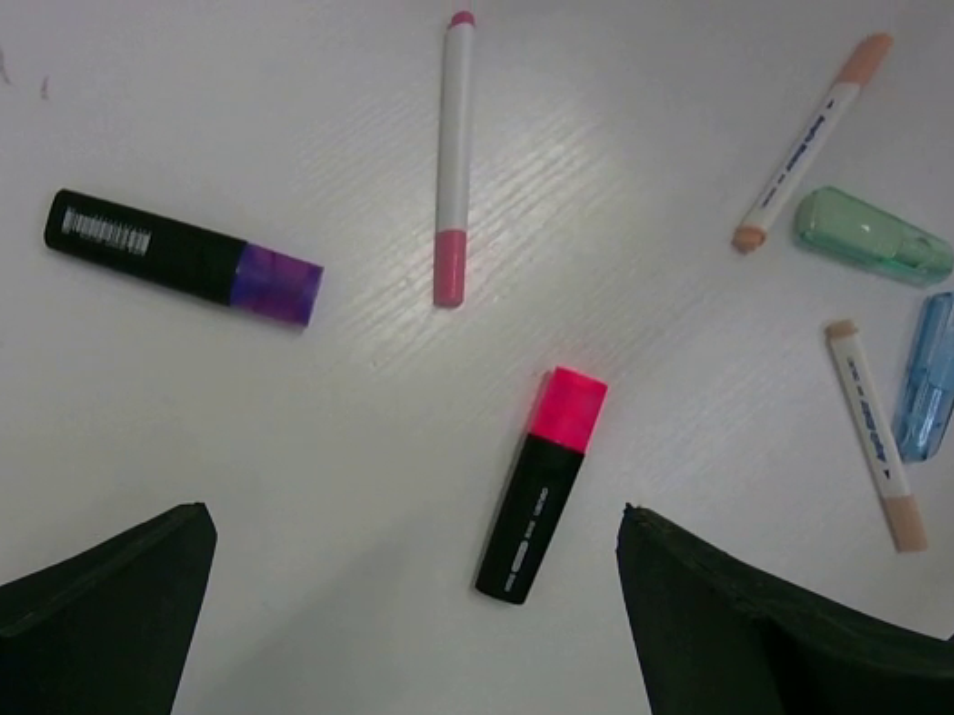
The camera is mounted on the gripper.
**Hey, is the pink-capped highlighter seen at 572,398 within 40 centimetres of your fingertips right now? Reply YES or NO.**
YES

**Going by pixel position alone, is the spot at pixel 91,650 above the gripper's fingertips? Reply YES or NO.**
NO

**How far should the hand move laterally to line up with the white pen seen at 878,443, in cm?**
22.4 to the right

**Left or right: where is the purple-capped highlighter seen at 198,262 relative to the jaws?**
left

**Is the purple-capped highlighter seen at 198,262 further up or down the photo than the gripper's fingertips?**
up

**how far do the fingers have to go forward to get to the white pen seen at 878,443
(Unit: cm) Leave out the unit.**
13.7

